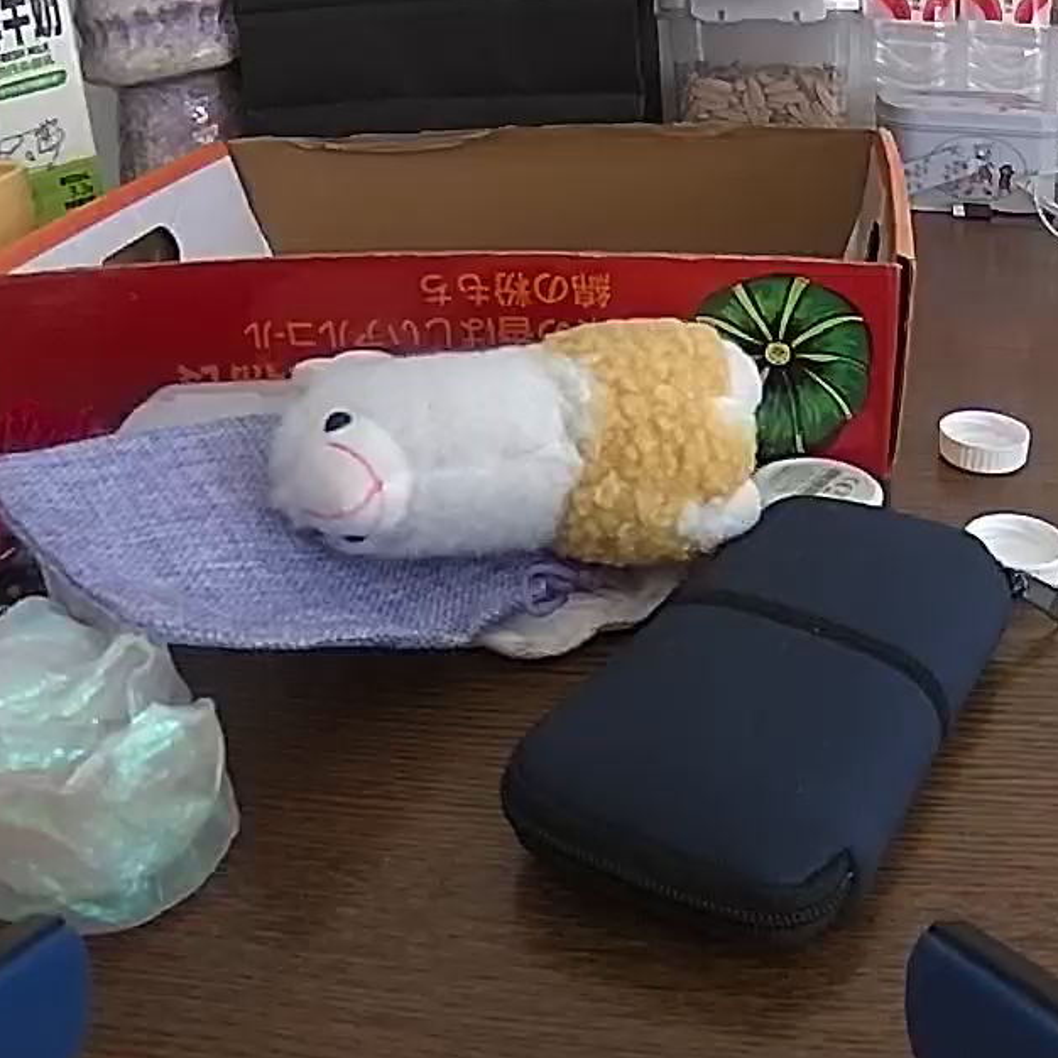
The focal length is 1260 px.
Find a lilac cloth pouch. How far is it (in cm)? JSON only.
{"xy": [230, 561], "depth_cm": 29.1}
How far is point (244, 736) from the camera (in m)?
0.293
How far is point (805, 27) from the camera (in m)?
0.646
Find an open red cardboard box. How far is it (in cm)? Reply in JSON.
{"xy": [433, 316], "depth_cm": 38.1}
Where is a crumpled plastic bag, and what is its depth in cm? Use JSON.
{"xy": [78, 764], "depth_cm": 21.5}
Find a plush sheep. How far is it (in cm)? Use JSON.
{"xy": [518, 443], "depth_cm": 28.3}
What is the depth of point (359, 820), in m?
0.265
